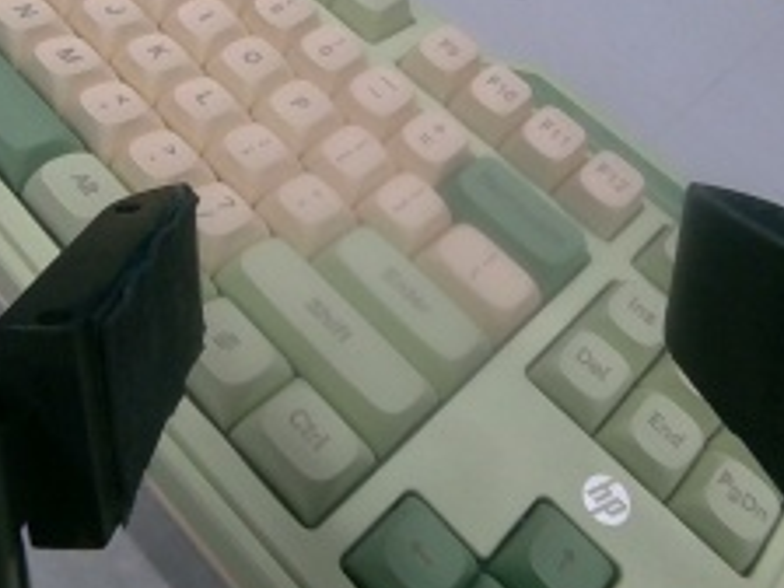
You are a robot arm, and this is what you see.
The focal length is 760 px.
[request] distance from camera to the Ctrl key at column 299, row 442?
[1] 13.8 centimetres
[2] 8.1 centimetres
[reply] [1] 13.8 centimetres
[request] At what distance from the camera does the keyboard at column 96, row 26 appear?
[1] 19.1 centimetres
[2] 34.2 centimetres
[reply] [1] 19.1 centimetres
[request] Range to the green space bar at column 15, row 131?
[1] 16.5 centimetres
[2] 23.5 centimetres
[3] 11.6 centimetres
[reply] [1] 16.5 centimetres
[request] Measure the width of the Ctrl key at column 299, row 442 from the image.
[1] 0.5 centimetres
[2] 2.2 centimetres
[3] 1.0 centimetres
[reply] [2] 2.2 centimetres
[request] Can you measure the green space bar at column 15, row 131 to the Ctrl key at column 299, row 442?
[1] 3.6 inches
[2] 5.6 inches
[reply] [1] 3.6 inches
